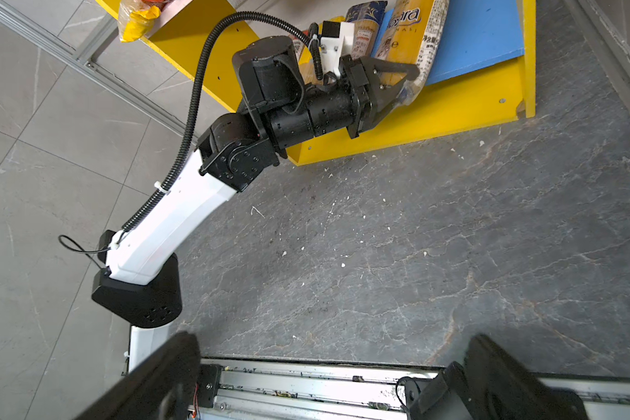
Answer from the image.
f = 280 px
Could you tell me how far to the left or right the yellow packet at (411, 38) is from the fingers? 11.4 cm to the right
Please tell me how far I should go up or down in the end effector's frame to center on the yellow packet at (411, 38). 8.6 cm up
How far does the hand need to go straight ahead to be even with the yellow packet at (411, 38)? Approx. 36.9 cm
